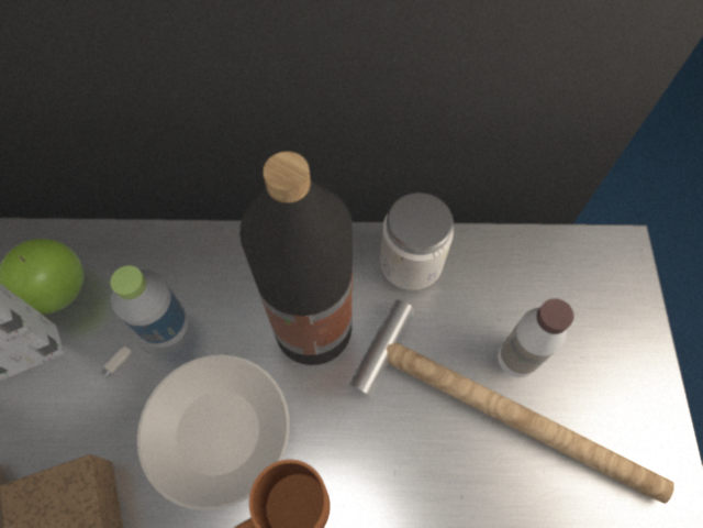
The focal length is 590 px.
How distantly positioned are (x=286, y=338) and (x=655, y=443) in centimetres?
40.0

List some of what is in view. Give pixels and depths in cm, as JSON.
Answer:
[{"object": "plate", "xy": [212, 431], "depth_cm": 61.6}, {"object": "bottle", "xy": [535, 338], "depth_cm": 55.1}]

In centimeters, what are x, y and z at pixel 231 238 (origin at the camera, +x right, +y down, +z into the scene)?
(-14.7, -3.2, 71.9)

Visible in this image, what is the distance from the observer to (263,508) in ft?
1.839

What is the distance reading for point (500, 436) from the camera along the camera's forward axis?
2.027 ft

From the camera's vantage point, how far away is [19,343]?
59.6 cm

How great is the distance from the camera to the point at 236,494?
57.4 centimetres

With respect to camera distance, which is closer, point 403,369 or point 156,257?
point 403,369

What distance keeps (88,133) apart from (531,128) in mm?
593

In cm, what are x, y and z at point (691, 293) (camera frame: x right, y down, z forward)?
(77.4, 6.6, 134.1)

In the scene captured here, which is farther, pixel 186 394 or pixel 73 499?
pixel 186 394

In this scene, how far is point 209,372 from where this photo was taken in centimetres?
63.1

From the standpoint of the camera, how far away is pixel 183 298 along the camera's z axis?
68.5cm

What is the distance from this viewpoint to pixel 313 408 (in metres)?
0.630

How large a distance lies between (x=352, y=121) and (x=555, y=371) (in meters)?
0.395

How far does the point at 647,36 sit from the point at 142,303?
59.7 centimetres

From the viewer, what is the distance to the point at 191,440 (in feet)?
2.008
